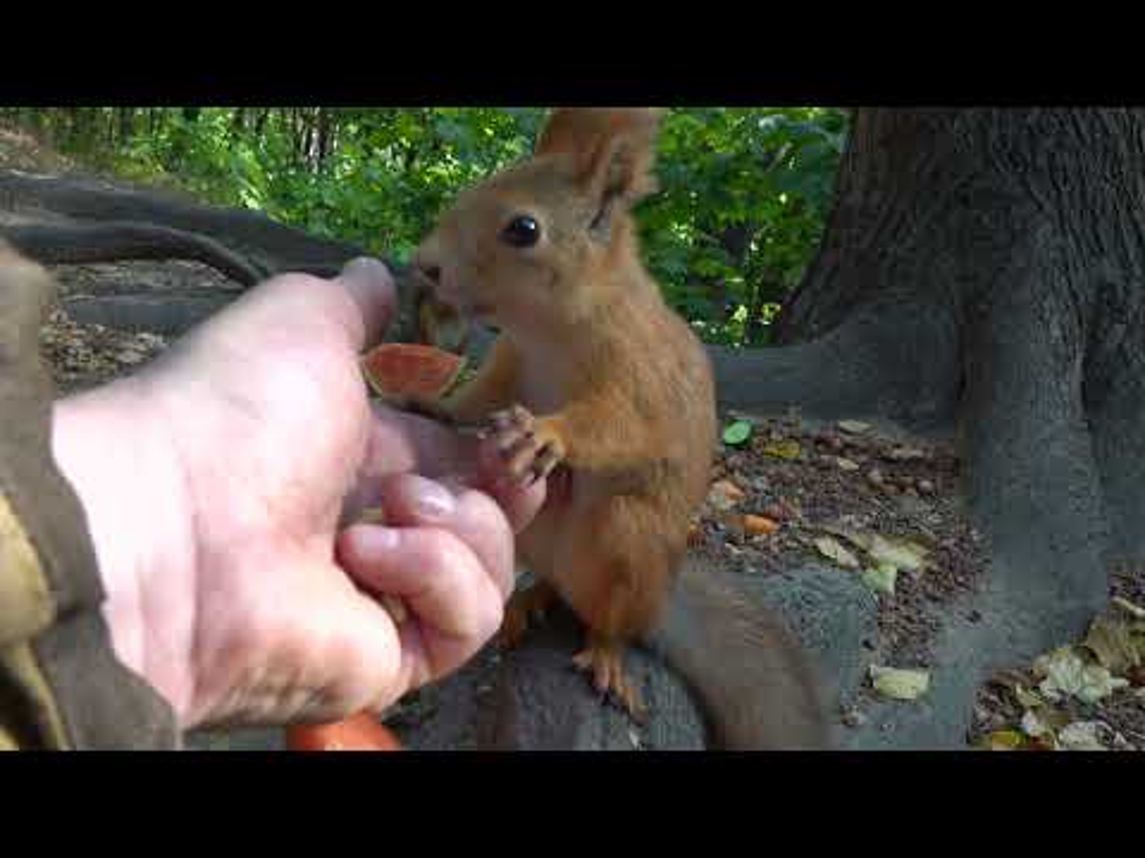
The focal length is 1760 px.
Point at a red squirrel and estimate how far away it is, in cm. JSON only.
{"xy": [607, 427], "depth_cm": 52.5}
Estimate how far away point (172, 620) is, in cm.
38.1
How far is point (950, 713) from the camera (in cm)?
63.3
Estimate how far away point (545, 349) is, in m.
0.539
